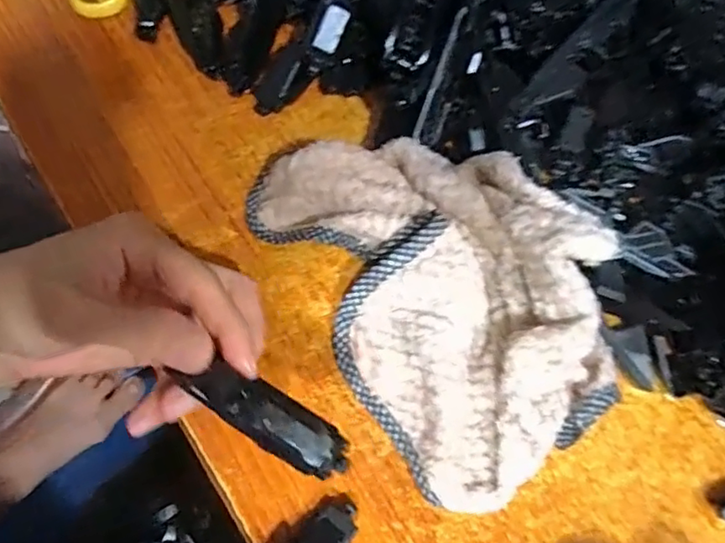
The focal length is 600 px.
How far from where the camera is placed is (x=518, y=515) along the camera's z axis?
0.252m

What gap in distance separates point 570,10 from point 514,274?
0.125 m

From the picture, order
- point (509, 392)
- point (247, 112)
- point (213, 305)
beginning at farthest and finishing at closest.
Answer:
point (247, 112), point (509, 392), point (213, 305)

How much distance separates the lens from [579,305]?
23.8 cm

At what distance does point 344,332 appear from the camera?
27.5 centimetres

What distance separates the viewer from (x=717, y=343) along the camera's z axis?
25.5 centimetres

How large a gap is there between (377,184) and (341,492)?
13.9cm

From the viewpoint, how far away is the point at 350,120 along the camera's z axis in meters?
0.329

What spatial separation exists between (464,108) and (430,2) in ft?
0.174

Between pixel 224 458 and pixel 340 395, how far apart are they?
0.191 feet

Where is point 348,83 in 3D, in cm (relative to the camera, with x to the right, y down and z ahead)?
(-0.8, -9.8, 32.5)

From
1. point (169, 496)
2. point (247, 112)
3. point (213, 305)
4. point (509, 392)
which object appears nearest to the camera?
point (213, 305)

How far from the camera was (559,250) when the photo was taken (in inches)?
9.31

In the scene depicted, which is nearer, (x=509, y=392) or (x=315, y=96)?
(x=509, y=392)

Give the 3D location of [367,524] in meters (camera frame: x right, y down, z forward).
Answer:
(0.002, 0.107, 0.246)

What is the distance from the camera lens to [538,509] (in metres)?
0.253

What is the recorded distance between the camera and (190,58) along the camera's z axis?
0.339m

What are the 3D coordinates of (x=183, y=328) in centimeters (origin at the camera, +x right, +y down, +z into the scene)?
(-6.5, 2.1, 21.1)

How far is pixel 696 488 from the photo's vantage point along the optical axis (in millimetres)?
260

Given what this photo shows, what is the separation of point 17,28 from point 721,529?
1.421 ft

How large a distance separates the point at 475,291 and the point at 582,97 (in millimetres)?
100
